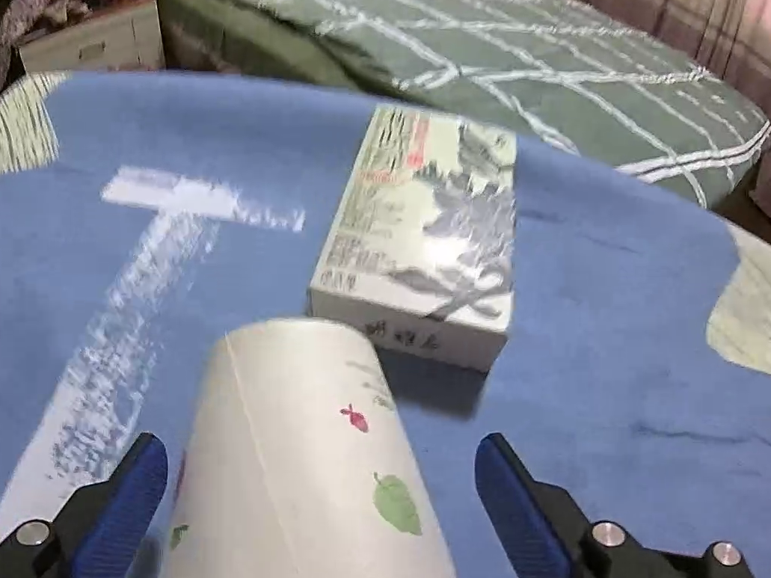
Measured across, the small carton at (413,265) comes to 7.1cm.
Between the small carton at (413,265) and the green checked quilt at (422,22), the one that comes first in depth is the small carton.
